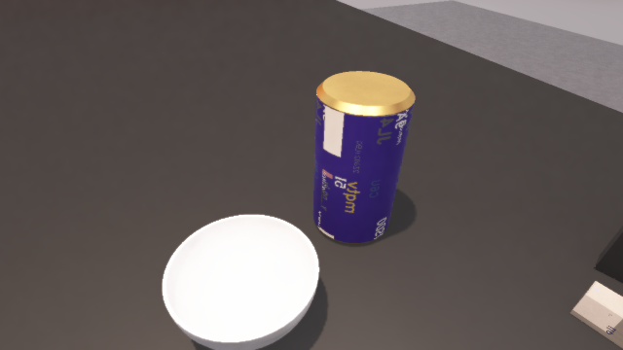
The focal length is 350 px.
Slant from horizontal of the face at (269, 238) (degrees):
66
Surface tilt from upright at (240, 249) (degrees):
37
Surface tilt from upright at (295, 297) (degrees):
45
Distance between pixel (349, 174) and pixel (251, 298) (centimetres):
10.9
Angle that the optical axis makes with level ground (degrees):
37
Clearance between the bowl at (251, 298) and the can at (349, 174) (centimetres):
3.7
